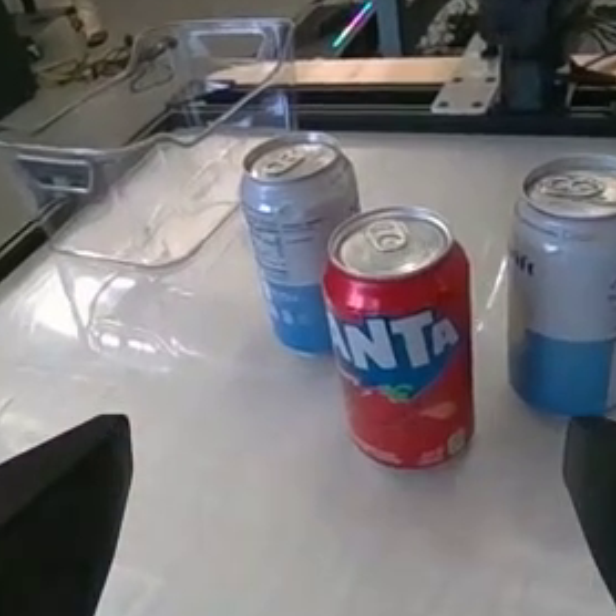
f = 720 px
Operator: How much jaw opening does the red soda can seen at column 399, row 264 require? Measure in meters.
Robot: 0.060
Operator: How far is the red soda can seen at column 399, row 264 away from the blue-silver can seen at column 300, row 200? Measure in meters.
Robot: 0.102
Operator: For the blue-silver can seen at column 300, row 200 and the red soda can seen at column 399, row 264, whose distance to the camera is larger?
Robot: blue-silver can
